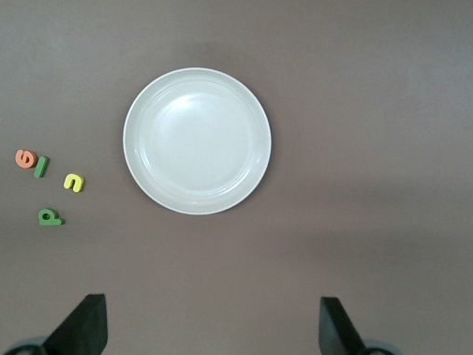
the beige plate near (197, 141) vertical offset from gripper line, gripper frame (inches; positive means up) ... 2.5
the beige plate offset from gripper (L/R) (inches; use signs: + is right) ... -1.8
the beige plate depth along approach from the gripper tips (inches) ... 13.9
